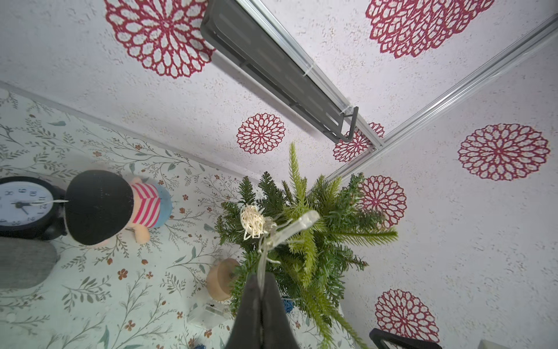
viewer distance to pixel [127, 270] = 357 millimetres.
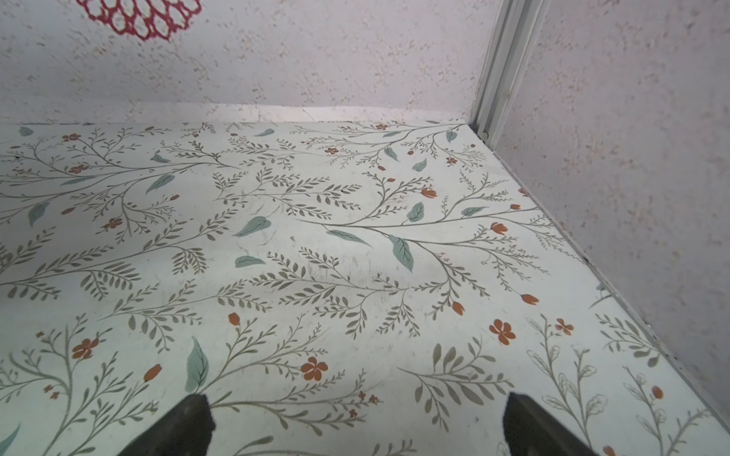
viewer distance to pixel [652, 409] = 181 millimetres.
